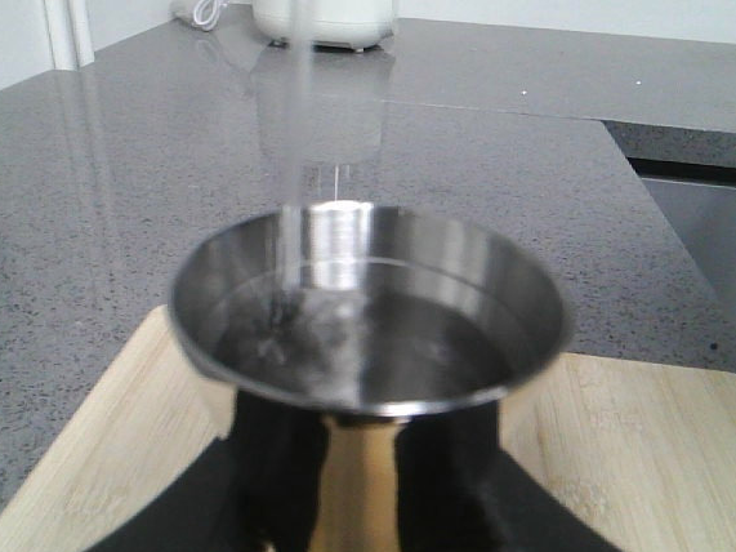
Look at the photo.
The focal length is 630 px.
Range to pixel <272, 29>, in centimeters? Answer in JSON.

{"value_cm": 88.4}

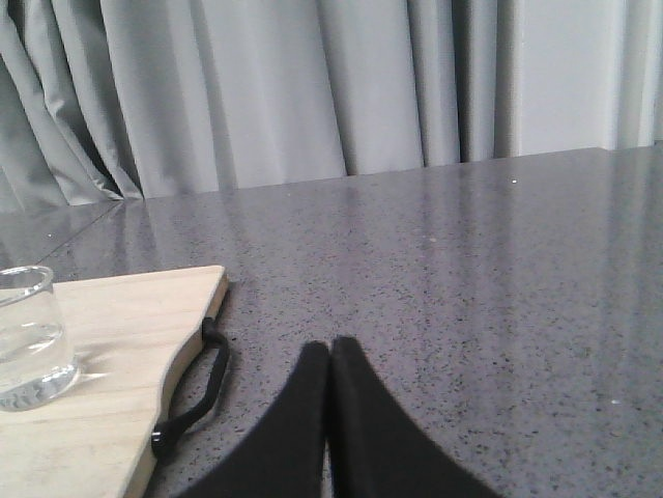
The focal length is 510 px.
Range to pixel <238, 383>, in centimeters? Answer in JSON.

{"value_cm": 28.6}

